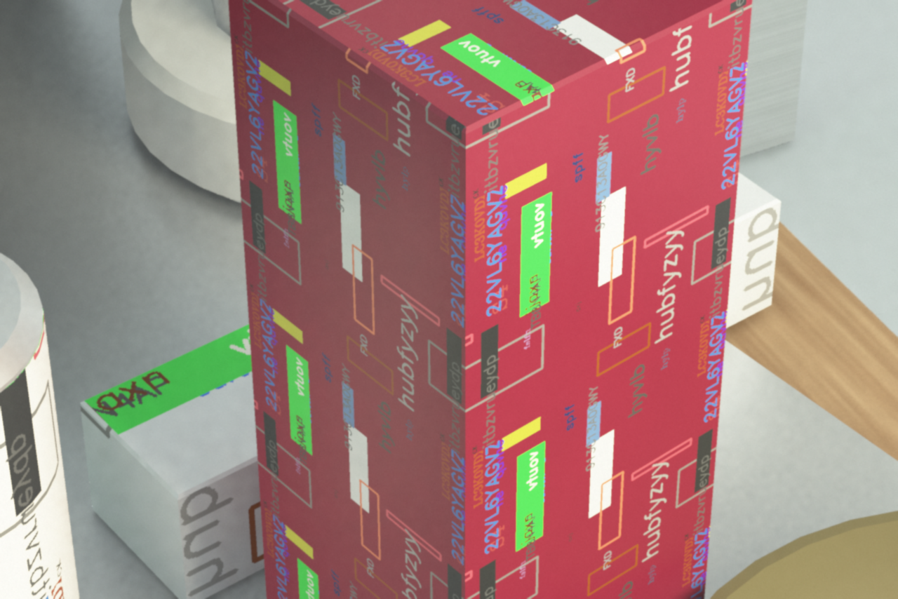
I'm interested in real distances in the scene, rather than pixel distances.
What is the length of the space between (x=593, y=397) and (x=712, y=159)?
0.053 m

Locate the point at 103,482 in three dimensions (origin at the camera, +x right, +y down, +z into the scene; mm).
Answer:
(-85, 45, 662)

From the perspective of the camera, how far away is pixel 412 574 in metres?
0.553

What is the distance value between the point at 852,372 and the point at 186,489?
19.5 cm

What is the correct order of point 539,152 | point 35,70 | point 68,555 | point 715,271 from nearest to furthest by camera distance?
1. point 539,152
2. point 715,271
3. point 68,555
4. point 35,70

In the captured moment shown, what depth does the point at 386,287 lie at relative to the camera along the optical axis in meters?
0.512

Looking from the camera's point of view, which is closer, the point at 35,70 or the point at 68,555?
the point at 68,555

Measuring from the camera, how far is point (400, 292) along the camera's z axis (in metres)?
0.508

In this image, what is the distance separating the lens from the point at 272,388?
0.567 meters

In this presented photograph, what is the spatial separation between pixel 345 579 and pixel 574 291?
0.102 metres

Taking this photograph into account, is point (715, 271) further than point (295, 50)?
Yes

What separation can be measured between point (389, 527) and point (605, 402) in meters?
0.053

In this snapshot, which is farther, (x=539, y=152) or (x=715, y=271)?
(x=715, y=271)

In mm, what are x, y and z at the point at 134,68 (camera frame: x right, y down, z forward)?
(-92, -67, 780)

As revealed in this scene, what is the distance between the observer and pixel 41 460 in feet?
1.823

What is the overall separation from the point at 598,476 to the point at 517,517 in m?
0.022

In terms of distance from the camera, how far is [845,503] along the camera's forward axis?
678 millimetres

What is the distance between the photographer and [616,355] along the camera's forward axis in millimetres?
532

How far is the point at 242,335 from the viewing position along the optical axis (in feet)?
2.204

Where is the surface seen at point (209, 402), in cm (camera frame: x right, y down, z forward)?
(-5.8, 2.5, 65.2)

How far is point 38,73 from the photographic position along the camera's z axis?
0.830m

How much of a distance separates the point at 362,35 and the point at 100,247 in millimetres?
285

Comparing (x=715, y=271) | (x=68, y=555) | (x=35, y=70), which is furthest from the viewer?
(x=35, y=70)
